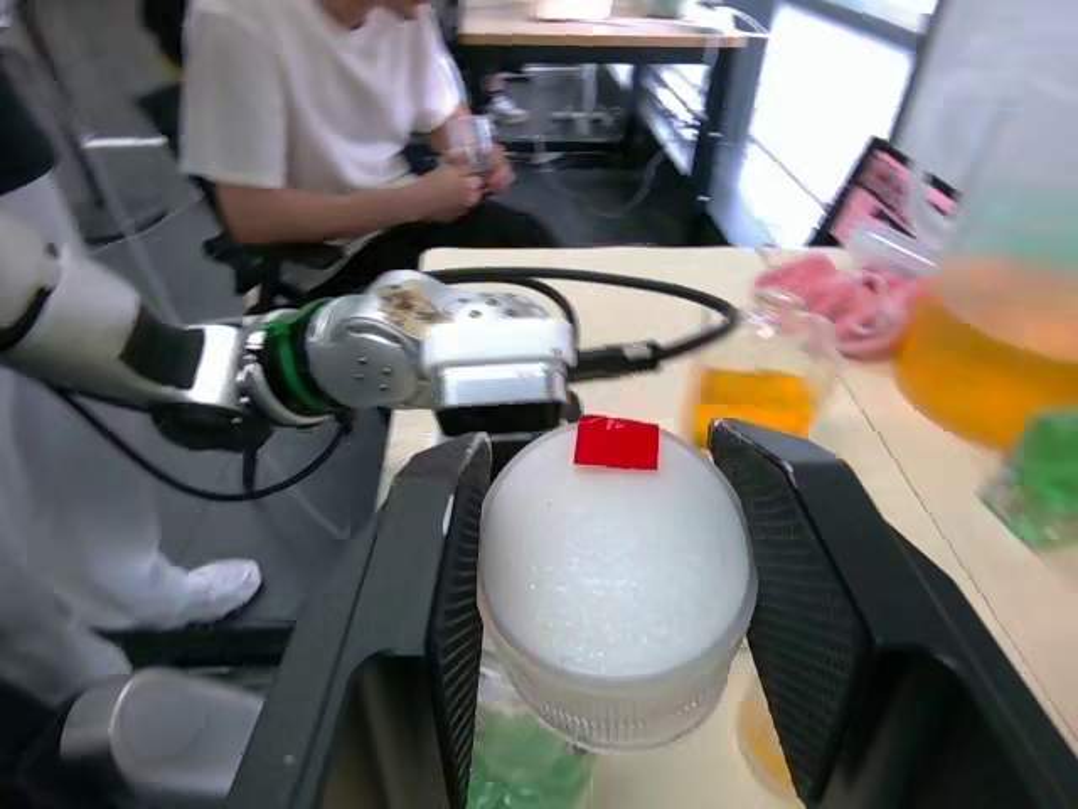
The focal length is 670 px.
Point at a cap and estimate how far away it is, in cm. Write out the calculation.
Position in the image: (615, 583)
Opposite edges: (617, 418), (617, 750)
Size in the image = 750 - 418 = 332 px
Physical size ~ 4.4 cm
Depth = focal length * physical size / size in the image = 670 * 4.4 / 332 = 8.9 cm
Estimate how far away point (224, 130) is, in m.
0.883
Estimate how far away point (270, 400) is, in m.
0.337
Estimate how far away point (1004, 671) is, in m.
0.058
